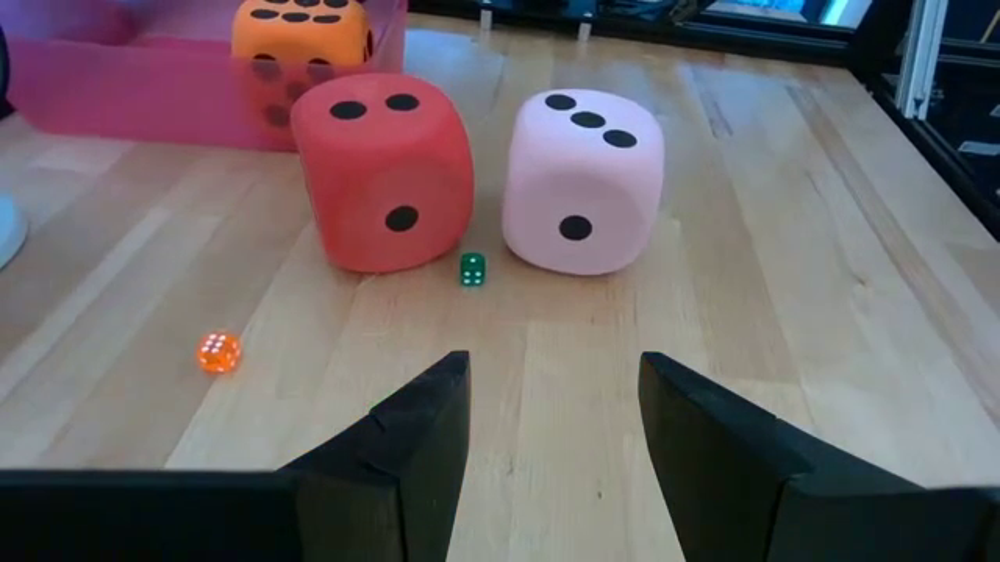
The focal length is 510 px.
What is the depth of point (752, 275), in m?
0.322
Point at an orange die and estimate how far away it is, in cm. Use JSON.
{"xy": [221, 350], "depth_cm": 23.4}
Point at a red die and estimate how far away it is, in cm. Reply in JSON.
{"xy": [377, 122], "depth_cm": 24.6}
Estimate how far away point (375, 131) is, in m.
0.241
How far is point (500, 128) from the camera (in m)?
0.416
